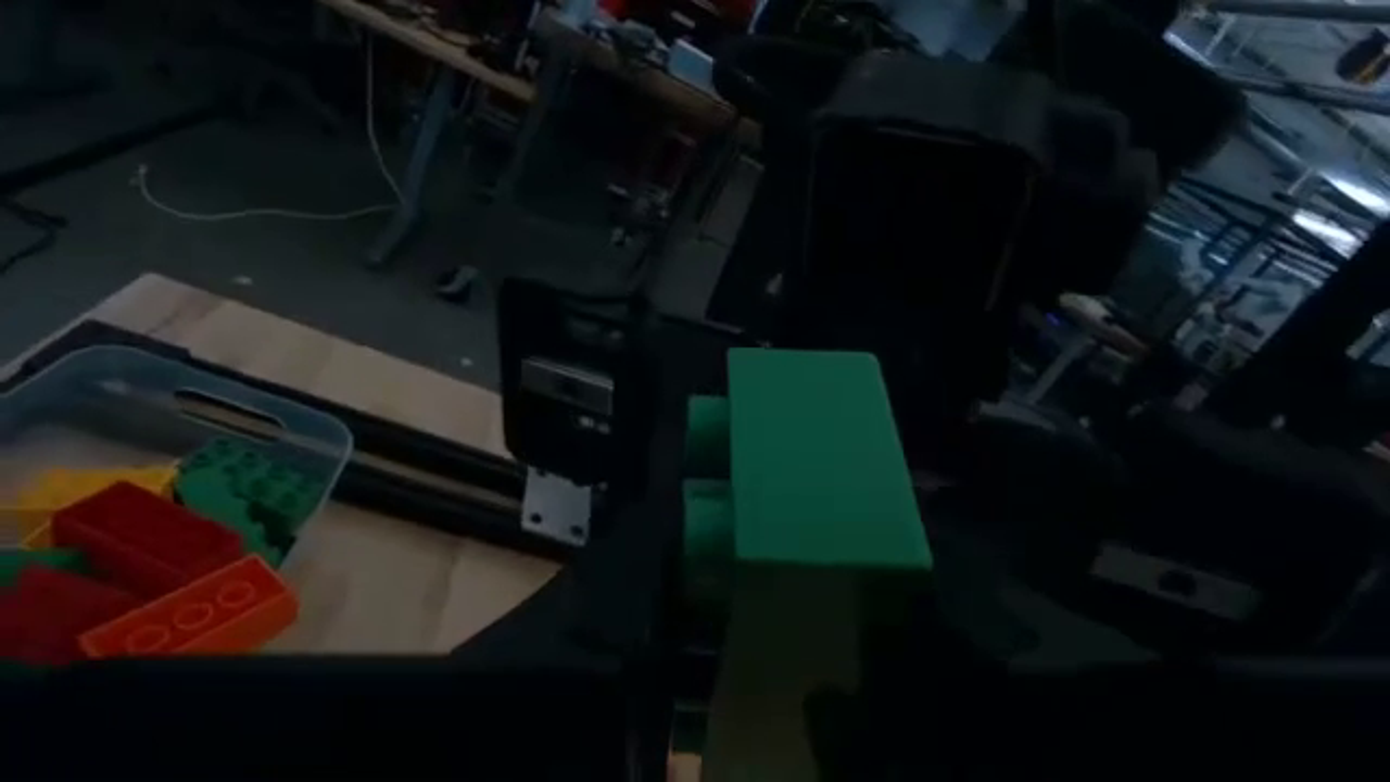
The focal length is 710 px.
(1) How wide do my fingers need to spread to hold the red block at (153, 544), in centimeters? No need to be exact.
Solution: 4 cm.
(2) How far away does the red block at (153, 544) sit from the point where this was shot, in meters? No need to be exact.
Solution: 0.30 m.
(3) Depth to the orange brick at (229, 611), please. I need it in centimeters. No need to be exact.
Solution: 29 cm.
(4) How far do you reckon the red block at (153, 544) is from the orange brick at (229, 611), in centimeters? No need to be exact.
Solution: 5 cm.
